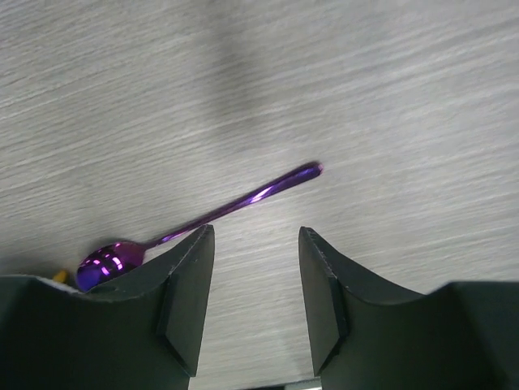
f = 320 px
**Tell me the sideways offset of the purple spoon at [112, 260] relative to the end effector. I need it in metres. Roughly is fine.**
left: 0.11

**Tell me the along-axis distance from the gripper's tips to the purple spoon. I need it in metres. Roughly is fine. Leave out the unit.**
0.03

